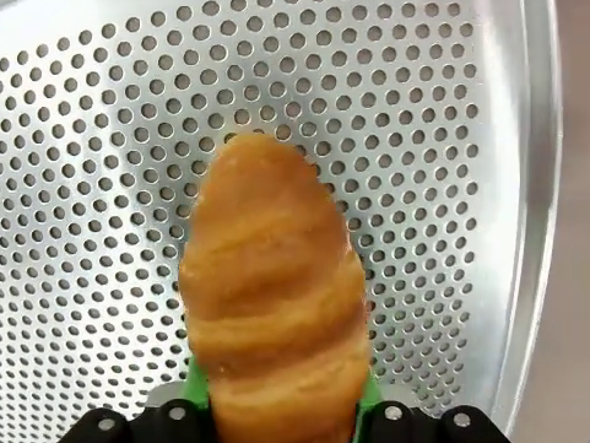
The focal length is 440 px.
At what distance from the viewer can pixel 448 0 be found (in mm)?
128

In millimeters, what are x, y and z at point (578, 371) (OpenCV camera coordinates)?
(156, 80, 199)

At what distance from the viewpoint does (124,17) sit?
4.76 inches

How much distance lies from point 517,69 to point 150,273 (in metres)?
0.15

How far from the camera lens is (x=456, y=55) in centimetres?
13.6

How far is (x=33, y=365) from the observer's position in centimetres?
16.5

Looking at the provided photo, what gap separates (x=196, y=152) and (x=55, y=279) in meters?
0.07

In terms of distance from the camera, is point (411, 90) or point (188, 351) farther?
point (188, 351)

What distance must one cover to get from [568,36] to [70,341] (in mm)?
232

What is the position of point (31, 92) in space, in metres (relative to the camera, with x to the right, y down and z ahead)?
(-0.088, -0.044, 0.127)

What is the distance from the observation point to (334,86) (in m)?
0.14

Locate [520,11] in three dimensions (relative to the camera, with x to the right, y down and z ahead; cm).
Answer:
(7.9, -7.3, 12.9)

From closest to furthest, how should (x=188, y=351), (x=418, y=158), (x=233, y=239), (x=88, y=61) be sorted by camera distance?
1. (x=233, y=239)
2. (x=88, y=61)
3. (x=418, y=158)
4. (x=188, y=351)

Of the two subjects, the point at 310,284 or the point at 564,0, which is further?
the point at 564,0

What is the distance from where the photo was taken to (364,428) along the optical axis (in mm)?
101

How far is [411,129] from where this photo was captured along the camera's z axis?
5.63 inches

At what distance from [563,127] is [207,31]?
13.4cm

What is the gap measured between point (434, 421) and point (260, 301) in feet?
0.18

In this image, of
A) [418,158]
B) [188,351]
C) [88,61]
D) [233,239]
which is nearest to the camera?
[233,239]

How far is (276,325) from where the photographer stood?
10.2cm

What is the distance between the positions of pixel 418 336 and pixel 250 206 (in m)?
0.11

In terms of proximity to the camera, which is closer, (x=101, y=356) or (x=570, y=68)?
(x=570, y=68)

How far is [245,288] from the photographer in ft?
0.34
